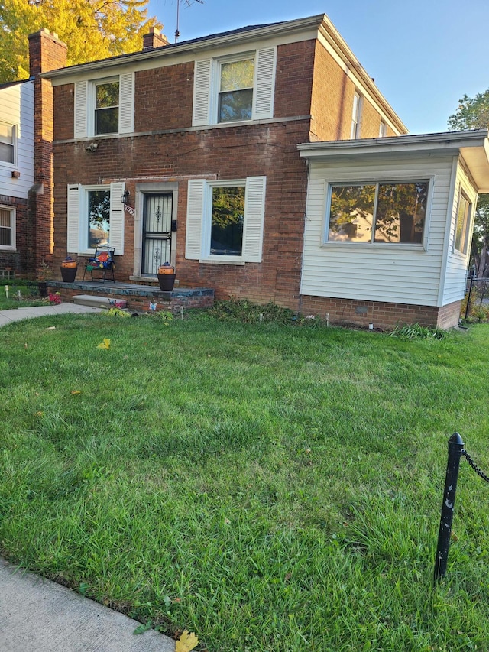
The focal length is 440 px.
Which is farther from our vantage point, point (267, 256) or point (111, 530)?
point (267, 256)

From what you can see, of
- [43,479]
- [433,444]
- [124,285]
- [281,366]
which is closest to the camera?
[43,479]

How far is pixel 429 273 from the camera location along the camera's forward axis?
8.05 meters

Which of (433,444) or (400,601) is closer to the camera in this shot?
(400,601)

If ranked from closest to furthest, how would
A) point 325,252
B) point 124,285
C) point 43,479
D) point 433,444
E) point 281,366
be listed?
point 43,479 < point 433,444 < point 281,366 < point 325,252 < point 124,285

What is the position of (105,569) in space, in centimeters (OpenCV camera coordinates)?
(-58, 100, 182)

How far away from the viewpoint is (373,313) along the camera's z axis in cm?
862

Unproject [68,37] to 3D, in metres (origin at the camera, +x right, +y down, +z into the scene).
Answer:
(-7.91, -12.94, 19.83)

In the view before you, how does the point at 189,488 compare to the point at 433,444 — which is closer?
the point at 189,488

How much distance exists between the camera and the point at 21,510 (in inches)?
84.8

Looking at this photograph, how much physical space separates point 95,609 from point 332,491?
136cm

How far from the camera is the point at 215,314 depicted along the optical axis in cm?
918

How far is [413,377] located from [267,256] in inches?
206

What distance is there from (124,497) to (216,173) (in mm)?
8852

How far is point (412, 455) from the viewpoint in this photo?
2980 millimetres

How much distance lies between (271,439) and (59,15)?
75.5ft

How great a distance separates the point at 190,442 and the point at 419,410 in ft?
6.75

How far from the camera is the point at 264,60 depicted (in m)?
9.34

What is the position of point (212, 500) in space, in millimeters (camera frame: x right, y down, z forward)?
(-172, 924, 2342)

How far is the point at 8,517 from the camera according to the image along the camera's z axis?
2.11m

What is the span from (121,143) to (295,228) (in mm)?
5336

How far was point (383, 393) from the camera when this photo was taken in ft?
14.2

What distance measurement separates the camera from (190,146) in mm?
10297
